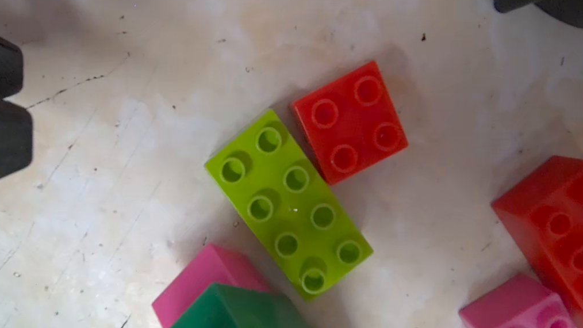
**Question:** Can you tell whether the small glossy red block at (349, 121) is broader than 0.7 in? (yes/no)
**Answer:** yes

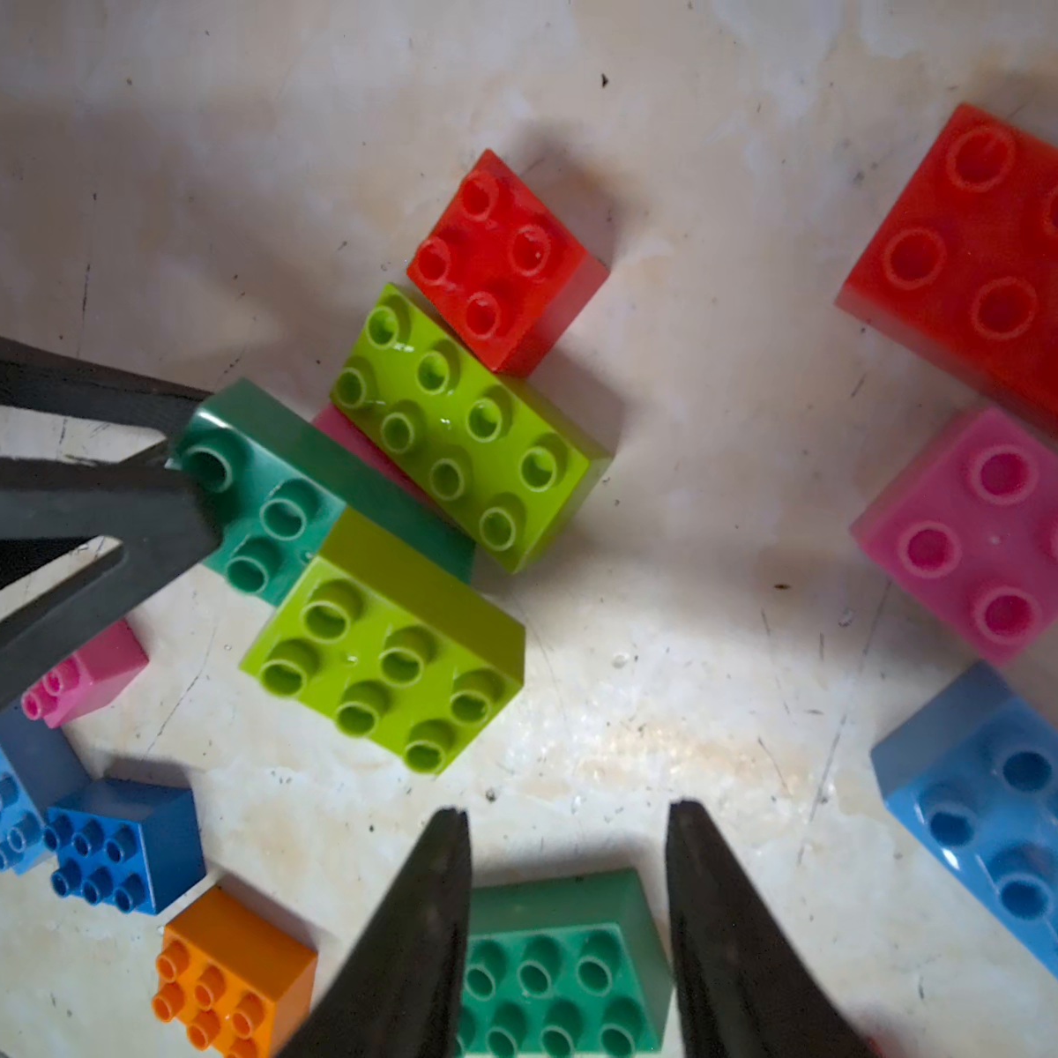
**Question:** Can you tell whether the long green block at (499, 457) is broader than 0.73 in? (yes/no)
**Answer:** yes

